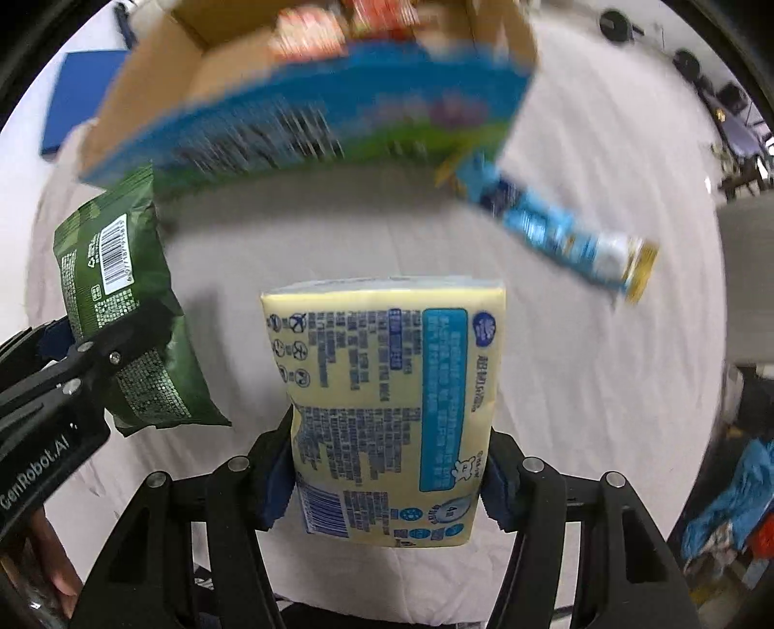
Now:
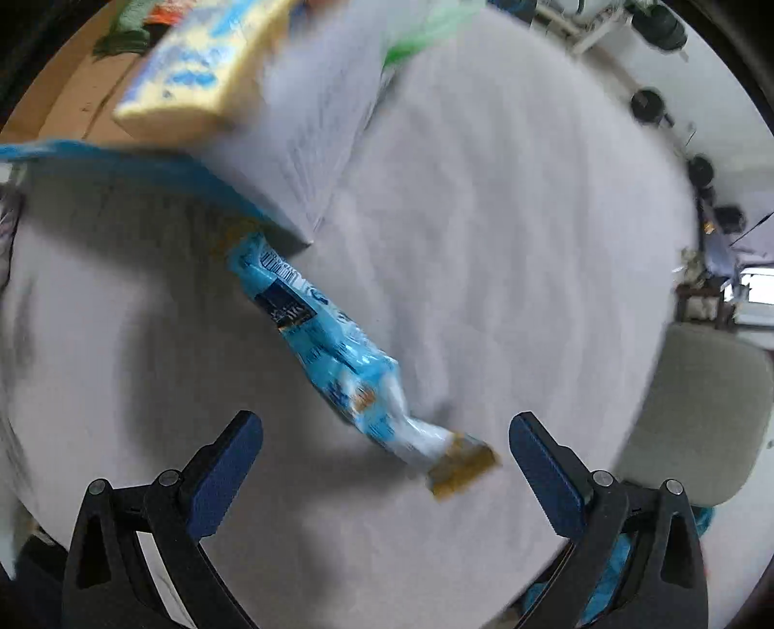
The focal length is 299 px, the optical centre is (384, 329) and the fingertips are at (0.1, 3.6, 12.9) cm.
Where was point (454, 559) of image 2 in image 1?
[657, 392]
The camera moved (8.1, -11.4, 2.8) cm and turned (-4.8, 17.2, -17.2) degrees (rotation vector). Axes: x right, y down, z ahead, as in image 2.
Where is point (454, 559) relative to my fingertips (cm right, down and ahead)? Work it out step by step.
Match in image 1: (657, 392)
Lens distortion: too large to triangulate
Depth ≈ 19.1 cm
Right of the camera ≈ 6.0 cm
Down from the camera ≈ 19.4 cm
From the fingertips = (right, down, depth) - fingertips = (6.0, 19.4, 19.1) - (0.1, 3.6, 12.9) = (5.9, 15.8, 6.2) cm
Between the fingers? no
